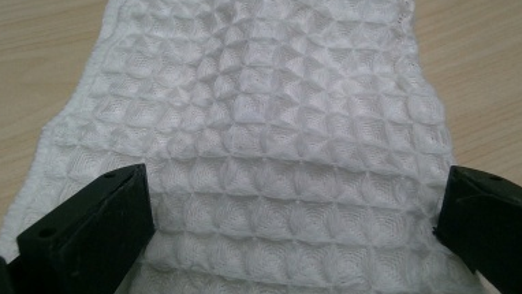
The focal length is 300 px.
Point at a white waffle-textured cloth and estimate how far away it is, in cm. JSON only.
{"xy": [263, 95], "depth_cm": 10.7}
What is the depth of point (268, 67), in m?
0.11
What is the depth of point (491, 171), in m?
0.10
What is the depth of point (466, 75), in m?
0.13
